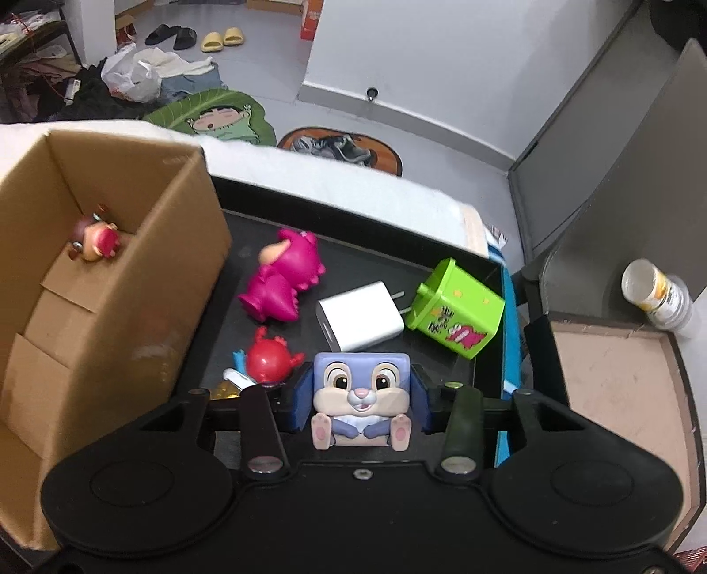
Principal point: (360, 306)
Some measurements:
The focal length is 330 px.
in camera coordinates (x right, y down, z forward), what is the position of the doll figurine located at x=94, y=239? use centimeters.
Answer: (-19.5, -3.7, 17.6)
With the camera at the origin and axes x right, y down, z forward, what are the coordinates of the white charger in centimeters?
Answer: (-0.1, 1.7, 21.2)
What is the position of the green toy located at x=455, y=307 expressed in the camera frame? Axes: x right, y down, z forward. Answer in centimeters.
Answer: (5.7, 1.0, 20.0)
